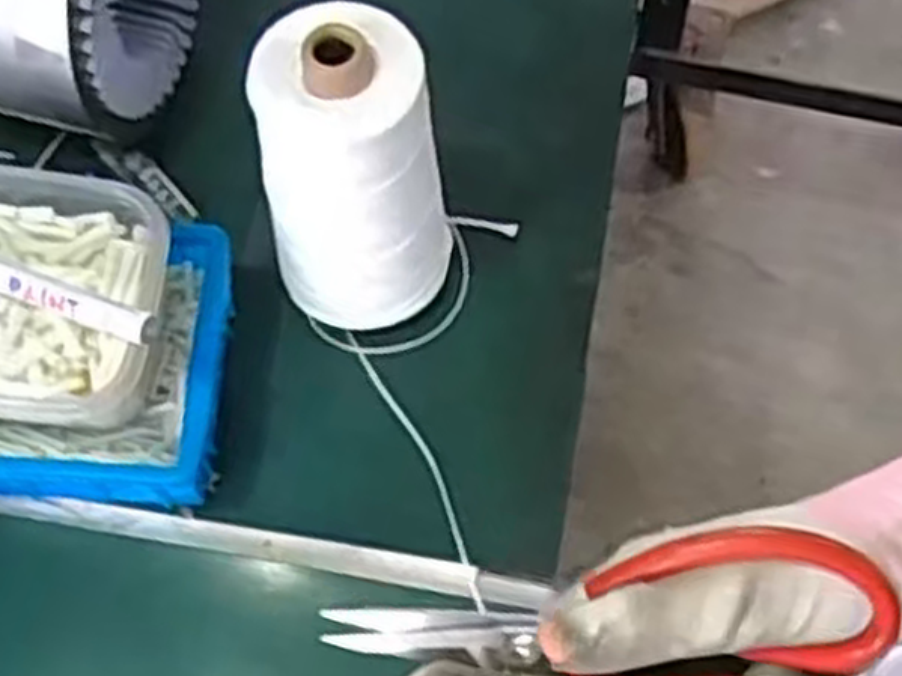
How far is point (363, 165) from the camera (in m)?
0.55
